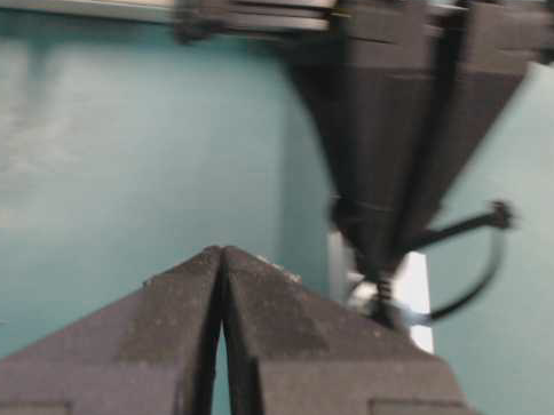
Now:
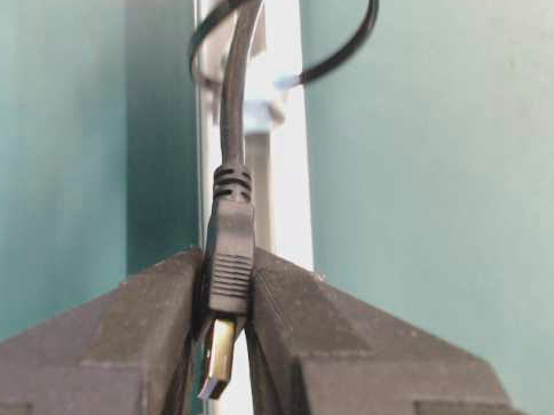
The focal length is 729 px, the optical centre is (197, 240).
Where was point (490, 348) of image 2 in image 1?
out of view
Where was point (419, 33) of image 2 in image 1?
[511, 295]
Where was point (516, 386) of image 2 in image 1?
out of view
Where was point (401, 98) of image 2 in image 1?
[500, 345]
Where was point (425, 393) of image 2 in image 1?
on the gripper
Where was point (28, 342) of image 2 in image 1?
on the gripper
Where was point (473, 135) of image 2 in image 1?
out of view
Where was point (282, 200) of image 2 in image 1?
hidden
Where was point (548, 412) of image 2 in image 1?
out of view
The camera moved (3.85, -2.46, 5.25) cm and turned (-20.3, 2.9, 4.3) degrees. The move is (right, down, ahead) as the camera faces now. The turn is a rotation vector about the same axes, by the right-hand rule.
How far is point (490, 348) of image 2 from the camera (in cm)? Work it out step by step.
In image 1: out of view, so can't triangulate
Depth by eye ≈ 22.7 cm
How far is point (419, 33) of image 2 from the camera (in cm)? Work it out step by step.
In image 1: (511, 295)
Lens distortion: small
With the camera's turn undone = (511, 295) rotated by (20.3, -2.9, -4.3) degrees = (474, 9)
Disparity in x = 474 - 419 = 55 px
Pixels from centre = 474 - 197 = 277 px
Depth = (focal length · move right - pixels from centre · move ahead) / disparity = (729 · 3.85 - 277 · 5.25) / 55 = (2806.65 - 1454.25) / 55 = 1352.4 / 55 = 24.6 cm
